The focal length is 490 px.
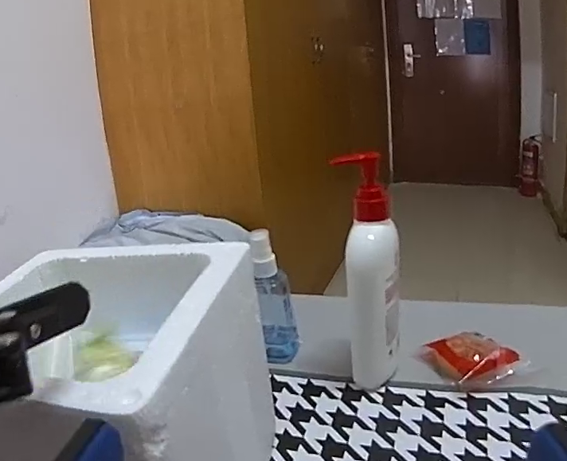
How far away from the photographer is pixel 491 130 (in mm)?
3522

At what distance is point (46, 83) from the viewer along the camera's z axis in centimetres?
137.8

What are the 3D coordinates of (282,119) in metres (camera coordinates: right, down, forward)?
(-0.008, -0.390, 1.678)

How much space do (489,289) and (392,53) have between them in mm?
2231

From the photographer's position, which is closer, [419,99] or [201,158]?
[201,158]

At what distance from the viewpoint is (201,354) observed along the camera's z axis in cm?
22.6

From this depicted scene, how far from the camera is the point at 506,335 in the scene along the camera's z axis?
45.3 centimetres

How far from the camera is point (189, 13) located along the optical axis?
1.413m

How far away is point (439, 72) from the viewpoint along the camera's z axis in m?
3.514

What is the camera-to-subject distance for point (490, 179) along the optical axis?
11.953 ft

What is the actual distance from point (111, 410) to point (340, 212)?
2.324 m

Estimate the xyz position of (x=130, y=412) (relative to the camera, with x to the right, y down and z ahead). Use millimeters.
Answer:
(-58, 67, 168)

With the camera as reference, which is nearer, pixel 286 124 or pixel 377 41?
pixel 286 124

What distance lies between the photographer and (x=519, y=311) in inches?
19.47

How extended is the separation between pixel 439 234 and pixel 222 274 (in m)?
2.696

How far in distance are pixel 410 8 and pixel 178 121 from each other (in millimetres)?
2652

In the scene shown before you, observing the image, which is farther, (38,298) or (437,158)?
(437,158)

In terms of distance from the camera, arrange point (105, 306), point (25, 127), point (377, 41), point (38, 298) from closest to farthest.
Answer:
1. point (38, 298)
2. point (105, 306)
3. point (25, 127)
4. point (377, 41)

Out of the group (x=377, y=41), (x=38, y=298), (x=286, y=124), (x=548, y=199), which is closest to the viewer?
(x=38, y=298)

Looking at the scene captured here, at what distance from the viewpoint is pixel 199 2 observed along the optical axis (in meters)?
1.390

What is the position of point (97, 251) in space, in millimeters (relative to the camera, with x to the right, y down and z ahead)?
(-139, 13, 347)

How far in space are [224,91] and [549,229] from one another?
88.50 inches

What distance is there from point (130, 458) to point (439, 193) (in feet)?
12.024
